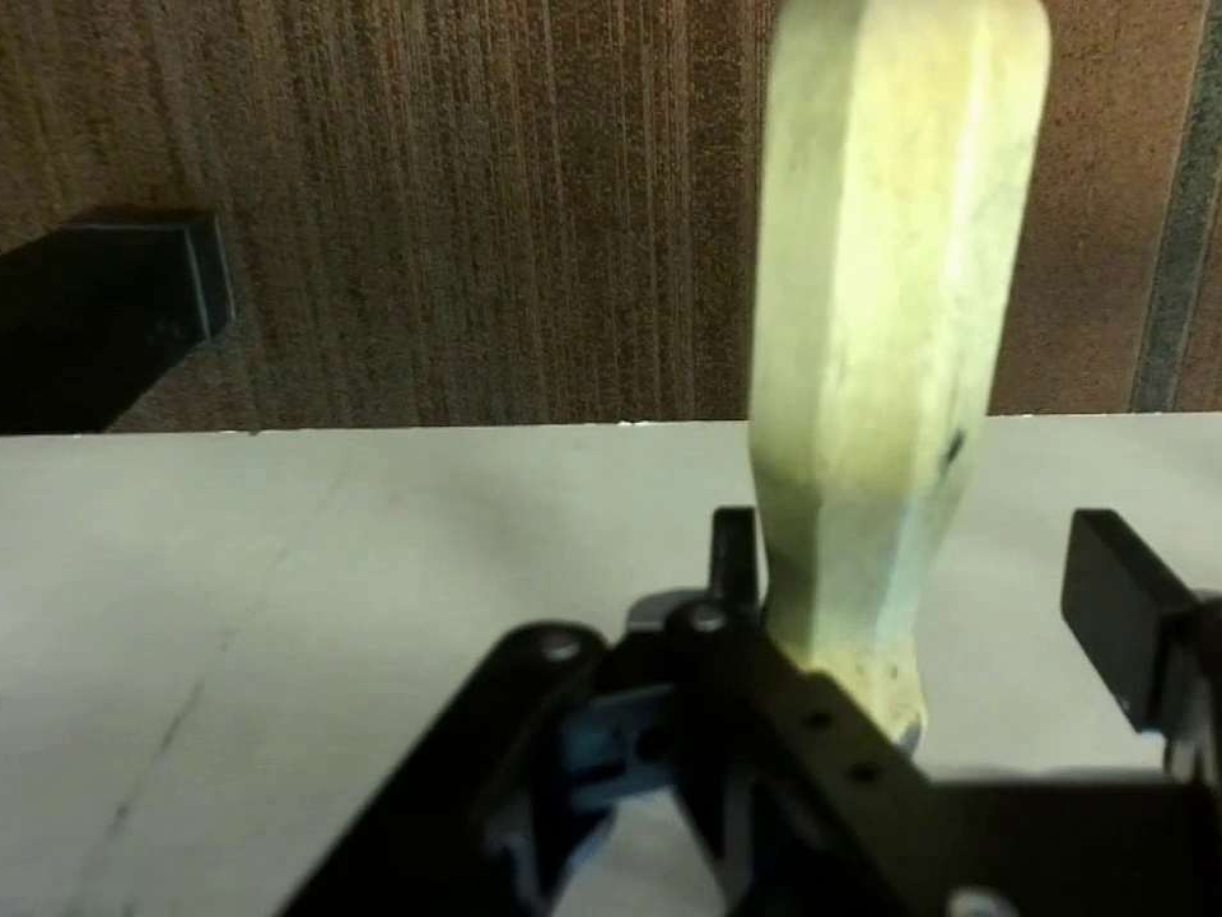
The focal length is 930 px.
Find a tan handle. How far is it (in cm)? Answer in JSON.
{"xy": [906, 78], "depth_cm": 10.5}
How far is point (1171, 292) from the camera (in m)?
1.10
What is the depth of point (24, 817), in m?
0.20
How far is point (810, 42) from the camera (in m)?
0.11
